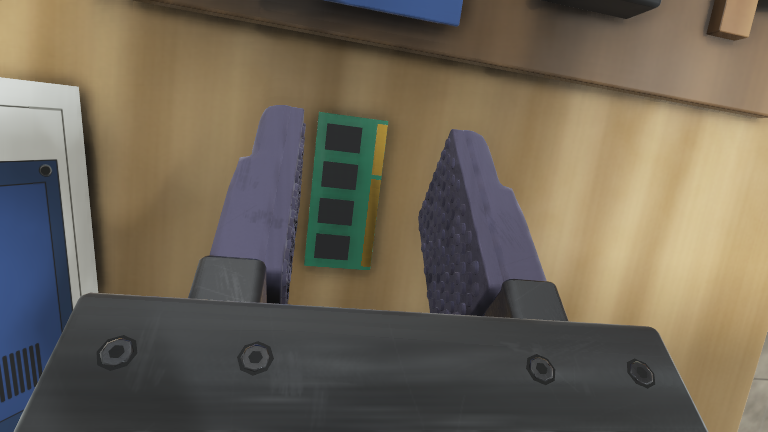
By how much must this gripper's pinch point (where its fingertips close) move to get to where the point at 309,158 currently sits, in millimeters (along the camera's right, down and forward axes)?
(-28, -11, 57)

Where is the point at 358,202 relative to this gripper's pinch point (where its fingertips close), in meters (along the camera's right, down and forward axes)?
(-0.007, 0.008, 0.061)

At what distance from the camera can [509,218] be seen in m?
0.099

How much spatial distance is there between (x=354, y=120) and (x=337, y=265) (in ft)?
0.212

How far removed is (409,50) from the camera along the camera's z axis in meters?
0.182

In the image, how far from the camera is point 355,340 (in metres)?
0.065

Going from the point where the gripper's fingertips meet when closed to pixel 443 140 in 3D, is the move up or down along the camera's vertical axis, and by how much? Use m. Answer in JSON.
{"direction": "up", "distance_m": 0.020}

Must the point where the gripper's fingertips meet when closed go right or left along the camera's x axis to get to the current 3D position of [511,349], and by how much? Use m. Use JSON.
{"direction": "right", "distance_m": 0.025}

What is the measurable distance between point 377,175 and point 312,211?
0.107 ft

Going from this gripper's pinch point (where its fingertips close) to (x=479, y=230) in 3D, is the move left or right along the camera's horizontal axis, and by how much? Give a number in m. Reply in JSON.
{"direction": "right", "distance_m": 0.026}

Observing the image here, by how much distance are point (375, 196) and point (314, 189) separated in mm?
27

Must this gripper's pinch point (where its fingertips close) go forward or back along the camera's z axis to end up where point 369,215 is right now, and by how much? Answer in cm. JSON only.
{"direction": "forward", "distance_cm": 6.3}

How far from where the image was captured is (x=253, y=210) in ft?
0.281

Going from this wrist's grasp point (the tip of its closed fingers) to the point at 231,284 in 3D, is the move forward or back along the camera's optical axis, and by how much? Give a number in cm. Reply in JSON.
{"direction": "back", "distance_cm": 5.8}

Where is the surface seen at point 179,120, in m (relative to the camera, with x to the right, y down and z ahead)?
(-0.084, -0.039, 0.177)

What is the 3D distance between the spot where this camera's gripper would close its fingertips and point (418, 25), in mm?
81

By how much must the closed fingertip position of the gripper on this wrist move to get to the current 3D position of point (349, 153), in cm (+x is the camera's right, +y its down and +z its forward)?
(-1.0, -1.3, 5.7)

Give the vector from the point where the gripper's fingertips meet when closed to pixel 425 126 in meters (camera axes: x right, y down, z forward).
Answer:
(0.023, -0.026, 0.063)

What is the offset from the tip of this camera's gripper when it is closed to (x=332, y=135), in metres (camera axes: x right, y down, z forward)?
(-0.017, -0.020, 0.053)

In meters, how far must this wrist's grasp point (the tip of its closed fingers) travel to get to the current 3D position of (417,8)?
0.073
